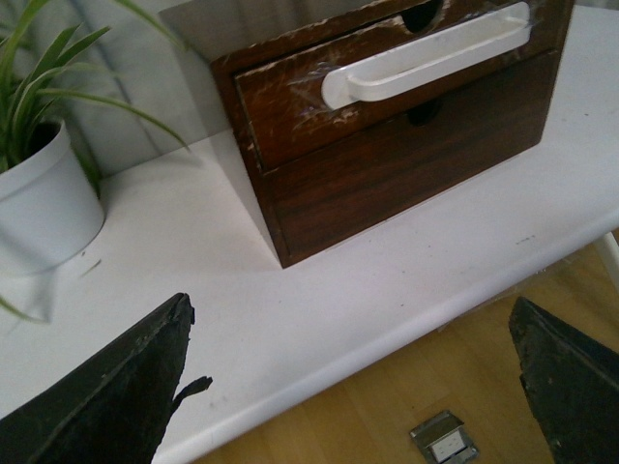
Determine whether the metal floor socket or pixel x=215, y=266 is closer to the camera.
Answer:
pixel x=215, y=266
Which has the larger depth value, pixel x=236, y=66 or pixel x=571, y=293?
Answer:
pixel x=571, y=293
